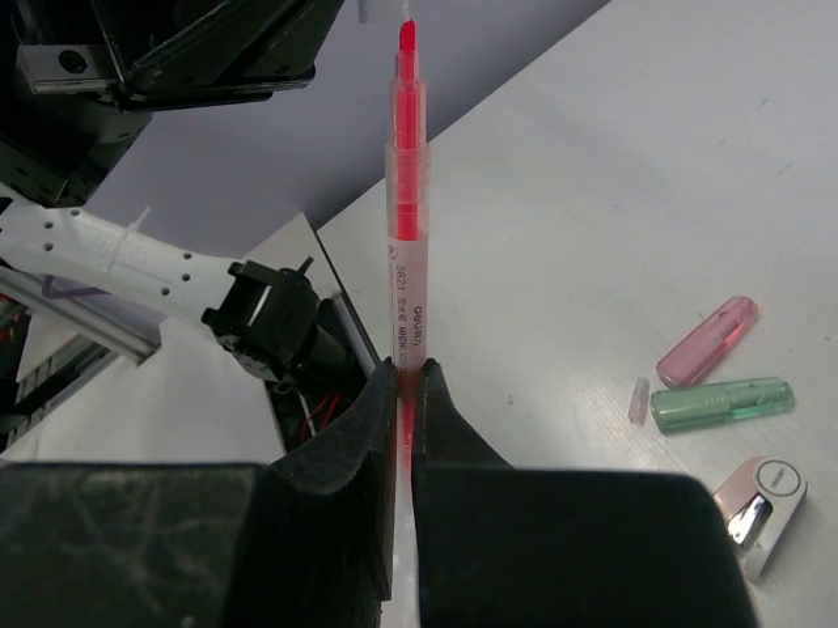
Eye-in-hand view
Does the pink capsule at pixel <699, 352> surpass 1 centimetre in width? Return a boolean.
True
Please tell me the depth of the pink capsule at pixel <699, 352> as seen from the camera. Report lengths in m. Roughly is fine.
Maybe 0.36 metres.
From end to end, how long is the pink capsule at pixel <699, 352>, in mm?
Maybe 87 millimetres.
